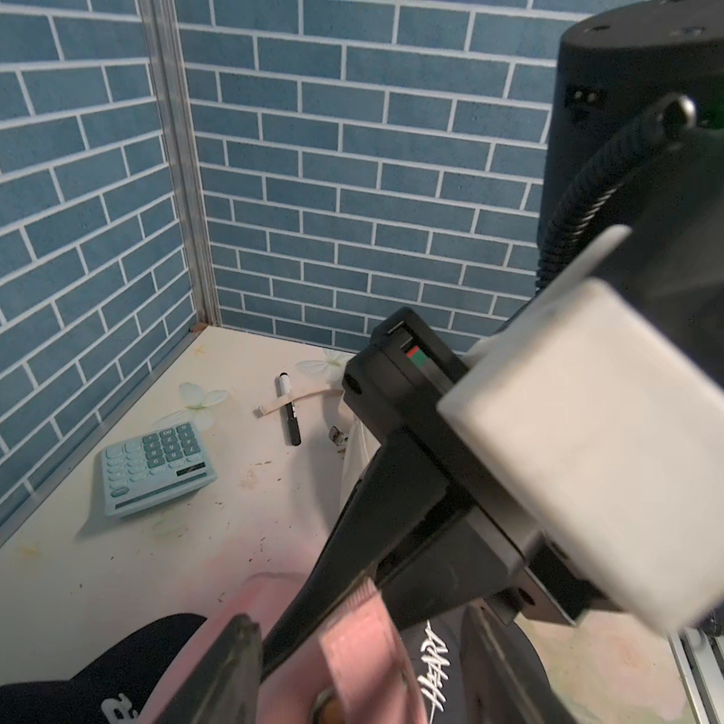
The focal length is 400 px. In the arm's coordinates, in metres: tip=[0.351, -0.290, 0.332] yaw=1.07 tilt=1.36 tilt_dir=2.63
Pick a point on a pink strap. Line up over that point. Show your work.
Pink strap: at (356, 645)
Where the gripper would land: (358, 623)
Gap right in the picture ≈ 0.000 m
Gap up in the picture ≈ -0.004 m
Picture right, in the arm's axes = (cos(yaw), sin(yaw)) = (cos(1.07), sin(1.07)) = (0.480, 0.877)
Picture up, in the arm's axes = (-sin(yaw), cos(yaw)) = (-0.877, 0.480)
Move = gap right · picture right + gap up · picture up = 0.000 · (0.480, 0.877) + (-0.004) · (-0.877, 0.480) = (0.004, -0.002) m
Target = tip + move = (0.351, -0.290) + (0.004, -0.002) = (0.355, -0.292) m
Length of the move = √(0.004² + (-0.002)²) = 0.004 m
Already lined up (within 0.02 m)? 0.004 < 0.02, so yes
